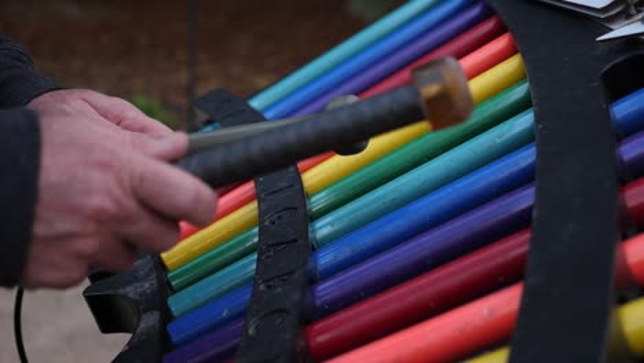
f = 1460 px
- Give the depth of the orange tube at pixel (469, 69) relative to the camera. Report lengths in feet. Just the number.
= 4.5
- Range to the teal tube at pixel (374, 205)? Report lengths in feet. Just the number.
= 4.2
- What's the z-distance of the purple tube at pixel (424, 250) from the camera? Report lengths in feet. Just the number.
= 3.9
